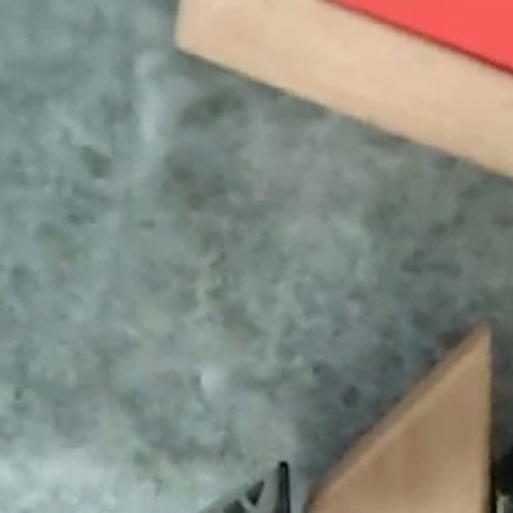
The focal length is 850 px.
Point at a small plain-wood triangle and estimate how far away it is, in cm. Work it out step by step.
Position in the image: (414, 497)
Edge pixels: (316, 491), (491, 491)
Size in the image = 491 - 316 = 175 px
True size ≈ 2.6 cm
Distance from the camera = focal length × true size / size in the image = 850 × 2.6 / 175 = 12.6 cm
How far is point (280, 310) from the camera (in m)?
0.121
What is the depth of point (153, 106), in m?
0.109
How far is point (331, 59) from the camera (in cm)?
10.2
